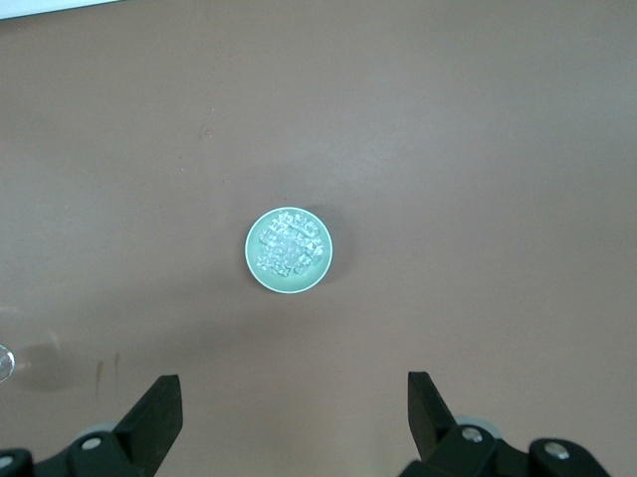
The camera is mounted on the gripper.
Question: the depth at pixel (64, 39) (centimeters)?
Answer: 60.4

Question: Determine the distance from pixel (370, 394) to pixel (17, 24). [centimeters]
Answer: 83.3

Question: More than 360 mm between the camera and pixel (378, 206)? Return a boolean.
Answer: True

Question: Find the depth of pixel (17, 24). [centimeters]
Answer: 60.0

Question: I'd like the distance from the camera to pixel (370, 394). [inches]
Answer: 26.6

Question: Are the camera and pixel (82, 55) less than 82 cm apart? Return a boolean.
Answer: True

